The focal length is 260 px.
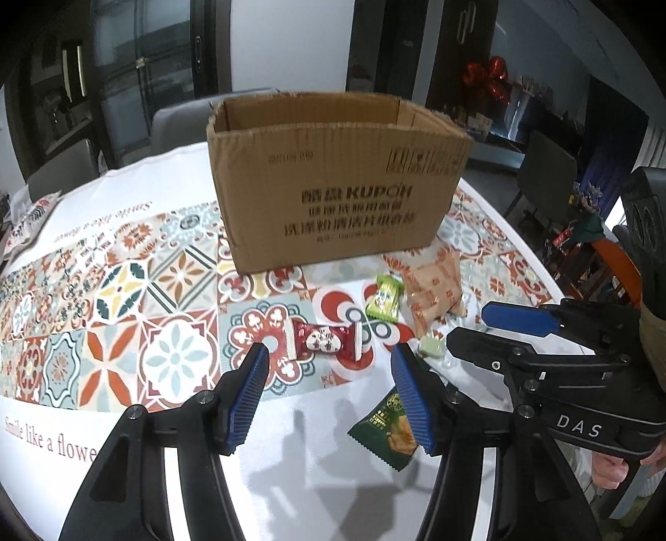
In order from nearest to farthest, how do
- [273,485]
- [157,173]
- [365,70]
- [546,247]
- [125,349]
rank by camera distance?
[273,485] < [125,349] < [157,173] < [546,247] < [365,70]

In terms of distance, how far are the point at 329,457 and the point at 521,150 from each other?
3406 mm

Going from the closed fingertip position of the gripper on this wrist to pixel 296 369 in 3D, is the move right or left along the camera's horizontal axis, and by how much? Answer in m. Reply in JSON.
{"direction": "left", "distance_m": 0.027}

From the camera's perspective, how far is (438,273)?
0.22 m

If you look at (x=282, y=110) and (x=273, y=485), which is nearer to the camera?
(x=273, y=485)

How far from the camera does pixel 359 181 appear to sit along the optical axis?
0.20m

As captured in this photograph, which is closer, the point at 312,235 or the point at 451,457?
the point at 451,457

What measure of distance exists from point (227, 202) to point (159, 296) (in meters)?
0.14

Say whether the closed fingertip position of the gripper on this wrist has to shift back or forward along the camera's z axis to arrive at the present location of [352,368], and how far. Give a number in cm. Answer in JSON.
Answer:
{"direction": "forward", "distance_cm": 7.5}

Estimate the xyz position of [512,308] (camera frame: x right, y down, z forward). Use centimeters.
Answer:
(12.2, 1.7, 14.0)

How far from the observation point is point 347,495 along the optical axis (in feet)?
0.46

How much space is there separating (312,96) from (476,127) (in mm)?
2572

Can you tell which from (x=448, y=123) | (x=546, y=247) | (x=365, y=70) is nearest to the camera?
(x=448, y=123)

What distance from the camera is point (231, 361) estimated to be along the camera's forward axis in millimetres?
200

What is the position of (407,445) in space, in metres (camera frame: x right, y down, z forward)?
(0.058, 0.121, 0.157)

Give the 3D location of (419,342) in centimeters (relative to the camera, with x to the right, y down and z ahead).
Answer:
(8.1, 5.3, 21.8)

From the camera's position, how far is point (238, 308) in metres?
0.23

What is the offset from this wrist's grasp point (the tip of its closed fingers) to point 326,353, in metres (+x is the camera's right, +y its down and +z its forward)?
(-0.002, 0.025, 0.082)

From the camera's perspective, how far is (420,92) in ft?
6.24

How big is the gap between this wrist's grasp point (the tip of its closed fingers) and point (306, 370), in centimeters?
8.2

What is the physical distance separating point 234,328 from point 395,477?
18.8 centimetres

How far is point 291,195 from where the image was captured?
0.19 metres

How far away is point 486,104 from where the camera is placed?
5.680 ft

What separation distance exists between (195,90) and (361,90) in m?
2.62

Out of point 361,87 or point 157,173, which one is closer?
point 157,173

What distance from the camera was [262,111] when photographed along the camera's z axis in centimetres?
24.2

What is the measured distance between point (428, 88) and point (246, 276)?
258.0 cm
